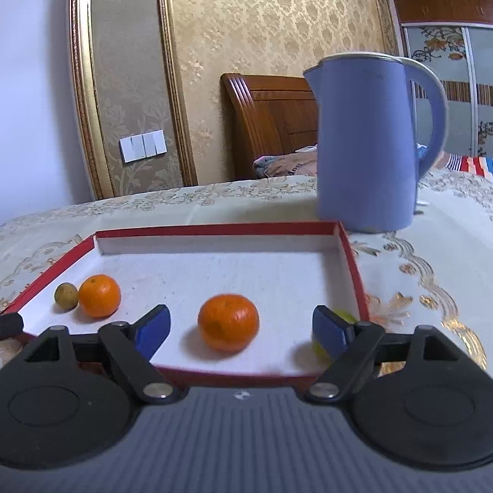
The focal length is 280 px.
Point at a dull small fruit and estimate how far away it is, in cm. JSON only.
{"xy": [66, 295], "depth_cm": 24.6}
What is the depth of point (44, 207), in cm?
83.8
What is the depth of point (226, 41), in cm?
106.6
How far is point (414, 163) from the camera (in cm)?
31.3
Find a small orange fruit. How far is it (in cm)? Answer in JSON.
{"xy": [229, 321], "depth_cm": 18.3}
